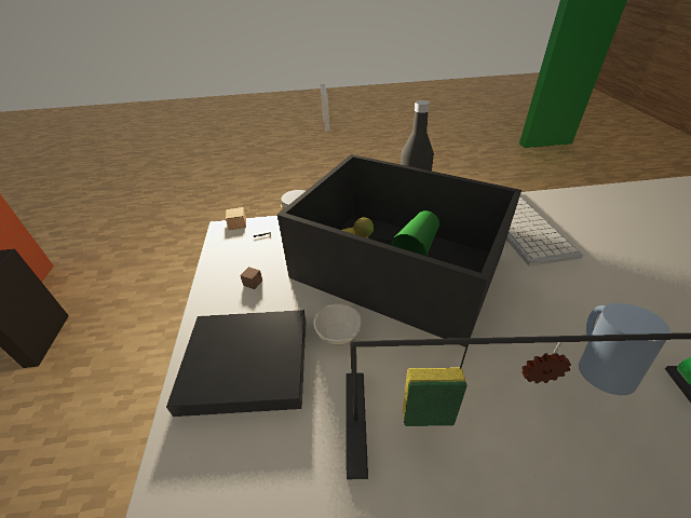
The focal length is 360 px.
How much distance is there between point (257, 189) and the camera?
280.5cm

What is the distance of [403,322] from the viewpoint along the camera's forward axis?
0.707 m

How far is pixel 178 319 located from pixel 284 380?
145.0 cm

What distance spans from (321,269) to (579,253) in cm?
58.8

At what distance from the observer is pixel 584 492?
0.481 m

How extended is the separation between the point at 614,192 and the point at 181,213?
2480 millimetres

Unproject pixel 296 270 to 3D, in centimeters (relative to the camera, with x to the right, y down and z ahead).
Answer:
(-10.6, 2.4, 78.4)

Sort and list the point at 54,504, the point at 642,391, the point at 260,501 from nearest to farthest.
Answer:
the point at 260,501 → the point at 642,391 → the point at 54,504

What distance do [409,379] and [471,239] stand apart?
1.629 ft

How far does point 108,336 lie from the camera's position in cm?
176.4

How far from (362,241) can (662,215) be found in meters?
0.862

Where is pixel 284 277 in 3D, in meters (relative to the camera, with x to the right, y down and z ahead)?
(-0.137, 0.043, 0.817)

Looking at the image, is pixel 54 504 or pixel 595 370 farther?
pixel 54 504

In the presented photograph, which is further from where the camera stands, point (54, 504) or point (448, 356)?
point (54, 504)

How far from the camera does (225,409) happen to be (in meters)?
0.572

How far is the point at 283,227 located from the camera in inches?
28.31

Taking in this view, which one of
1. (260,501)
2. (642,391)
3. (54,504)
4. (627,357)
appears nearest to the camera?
(627,357)

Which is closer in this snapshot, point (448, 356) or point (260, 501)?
point (260, 501)

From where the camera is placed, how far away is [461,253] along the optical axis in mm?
856

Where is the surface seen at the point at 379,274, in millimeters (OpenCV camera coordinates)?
(62, 29, 661)

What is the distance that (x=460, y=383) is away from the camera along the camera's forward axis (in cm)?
45.0

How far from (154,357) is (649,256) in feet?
6.005

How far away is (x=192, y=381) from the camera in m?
0.590
